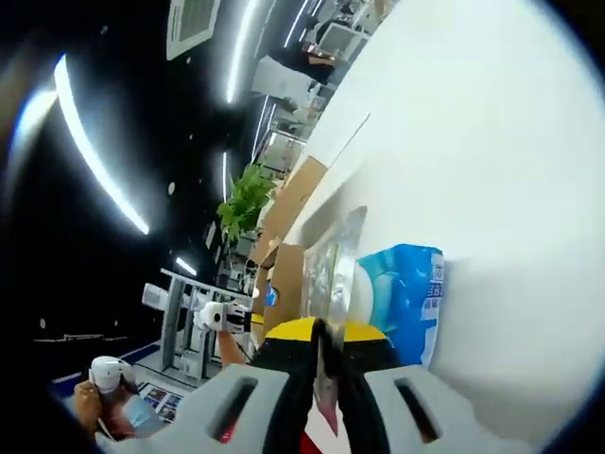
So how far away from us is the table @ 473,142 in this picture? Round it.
14 centimeters
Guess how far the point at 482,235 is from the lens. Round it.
13 centimeters
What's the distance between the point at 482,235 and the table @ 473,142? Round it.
10 centimeters
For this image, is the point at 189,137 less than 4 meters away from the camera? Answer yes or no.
yes
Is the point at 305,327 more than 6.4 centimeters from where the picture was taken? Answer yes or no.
yes
